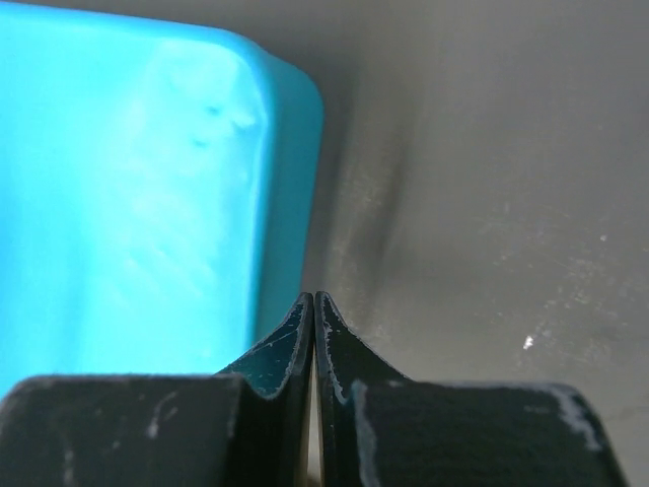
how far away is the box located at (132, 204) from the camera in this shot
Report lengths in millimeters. 135 mm from the camera.
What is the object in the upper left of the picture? It is a bright blue object with a rounded corner, resembling a plastic tray or container.
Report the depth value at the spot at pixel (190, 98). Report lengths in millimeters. 120 mm from the camera.
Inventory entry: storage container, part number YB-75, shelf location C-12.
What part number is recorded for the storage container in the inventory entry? YB-75
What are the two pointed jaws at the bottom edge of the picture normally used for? They are normally used for gripping and picking up objects.
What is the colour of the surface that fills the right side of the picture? Brownish grey.
